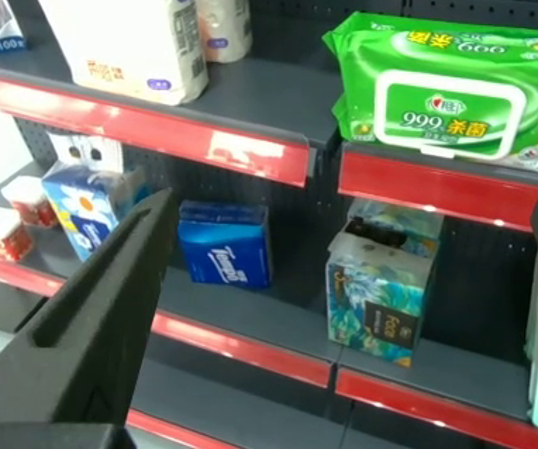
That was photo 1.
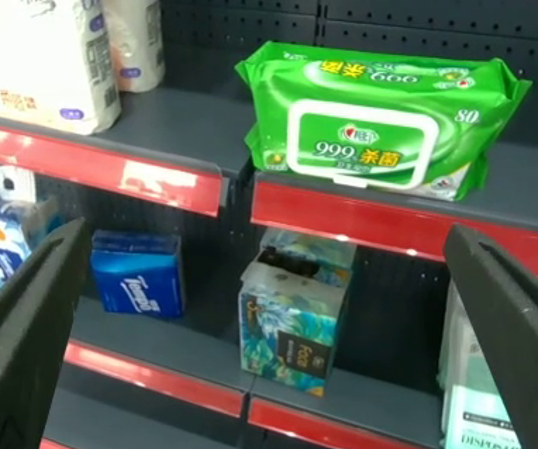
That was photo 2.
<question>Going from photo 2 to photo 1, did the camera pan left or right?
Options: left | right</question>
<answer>left</answer>
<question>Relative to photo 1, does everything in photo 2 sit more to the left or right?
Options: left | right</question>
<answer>left</answer>
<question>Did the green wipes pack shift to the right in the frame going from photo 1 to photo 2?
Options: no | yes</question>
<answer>no</answer>
